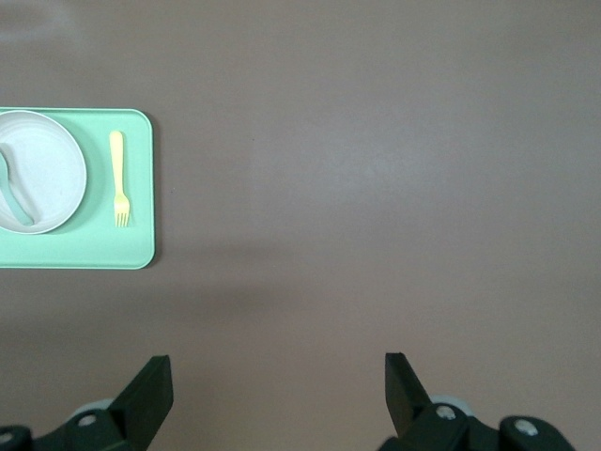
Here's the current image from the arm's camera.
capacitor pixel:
Not in frame.
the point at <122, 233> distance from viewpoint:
612 mm.
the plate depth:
601 mm.
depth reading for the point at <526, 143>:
605 mm.
